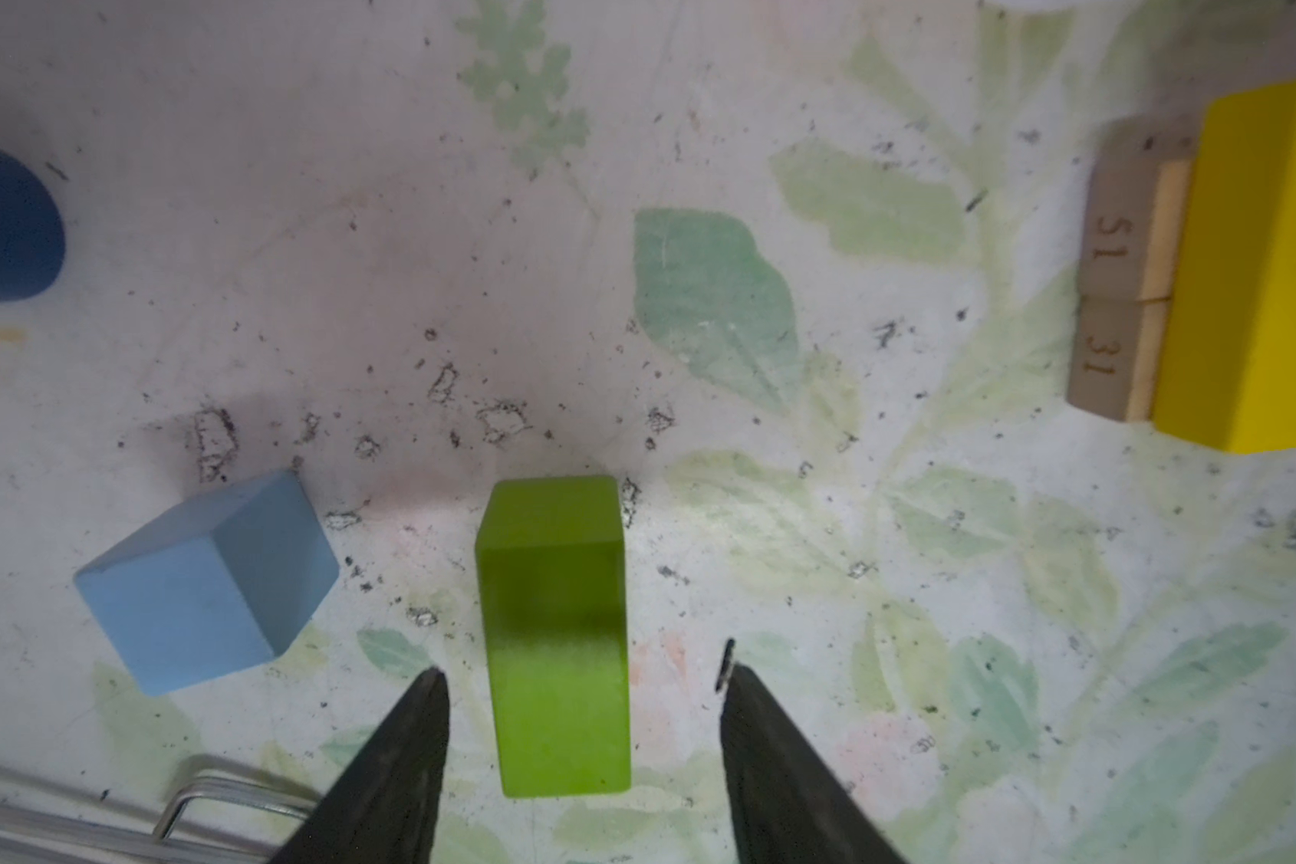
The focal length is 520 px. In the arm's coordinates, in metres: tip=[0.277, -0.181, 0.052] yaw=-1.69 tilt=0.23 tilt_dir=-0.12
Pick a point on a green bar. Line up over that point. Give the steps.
Green bar: pixel (551, 626)
Where the gripper would land: (583, 648)
Offset right in the image ≈ -0.007 m
Offset up in the image ≈ 0.005 m
Image right, in the arm's axes = (cos(yaw), sin(yaw)) = (cos(-1.69), sin(-1.69)) = (-0.119, -0.993)
Image up, in the arm's axes = (-sin(yaw), cos(yaw)) = (0.993, -0.119)
Move = offset right * image right + offset up * image up = -0.007 * (-0.119, -0.993) + 0.005 * (0.993, -0.119) = (0.006, 0.006) m
Target = tip + move = (0.277, -0.181) + (0.006, 0.006) = (0.283, -0.175) m
Length of the move = sqrt(0.006^2 + 0.006^2) = 0.008 m
Lined up before the move (within 0.02 m)? 0.008 < 0.02, so yes
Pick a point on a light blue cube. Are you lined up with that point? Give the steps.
Light blue cube: pixel (205, 583)
Where the gripper would land: (583, 648)
Offset right in the image ≈ -0.074 m
Offset up in the image ≈ 0.017 m
Image right, in the arm's axes = (cos(yaw), sin(yaw)) = (cos(-1.69), sin(-1.69)) = (-0.119, -0.993)
Image up, in the arm's axes = (-sin(yaw), cos(yaw)) = (0.993, -0.119)
Move = offset right * image right + offset up * image up = -0.074 * (-0.119, -0.993) + 0.017 * (0.993, -0.119) = (0.026, 0.071) m
Target = tip + move = (0.277, -0.181) + (0.026, 0.071) = (0.303, -0.110) m
Length of the move = sqrt(0.026^2 + 0.071^2) = 0.076 m
Lined up (within 0.02 m)? 0.076 >= 0.02, so no
